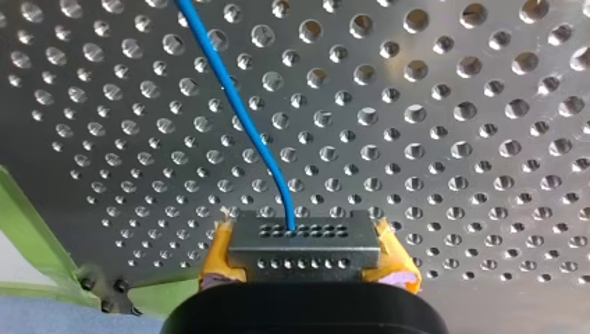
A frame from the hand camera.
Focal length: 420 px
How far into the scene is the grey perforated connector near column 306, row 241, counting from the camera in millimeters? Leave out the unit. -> 114
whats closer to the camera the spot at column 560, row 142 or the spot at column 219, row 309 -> spot at column 219, row 309
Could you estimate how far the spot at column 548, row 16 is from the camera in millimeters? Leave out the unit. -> 148
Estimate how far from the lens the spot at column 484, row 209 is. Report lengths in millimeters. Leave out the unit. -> 209
